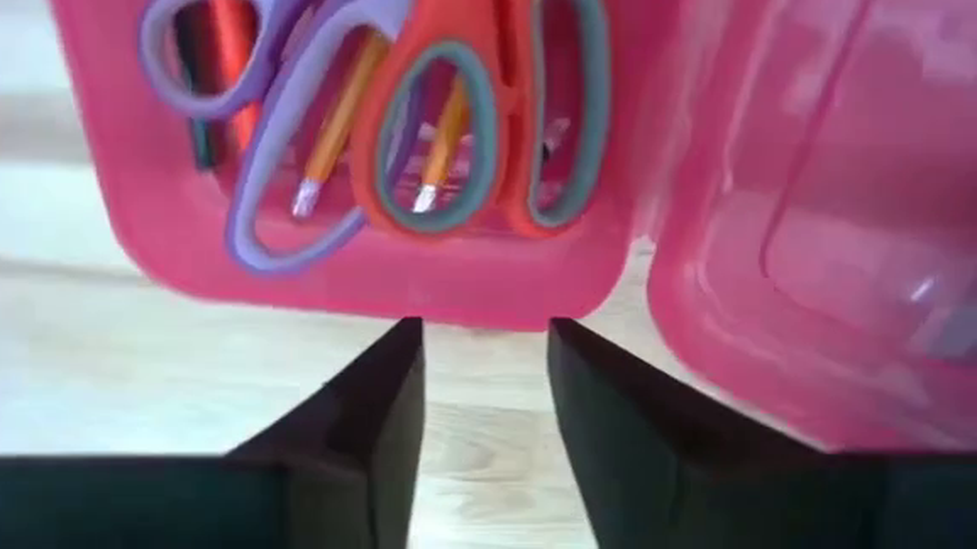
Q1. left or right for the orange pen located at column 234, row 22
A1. left

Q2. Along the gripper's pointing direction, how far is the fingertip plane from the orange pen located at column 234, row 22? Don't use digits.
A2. five centimetres

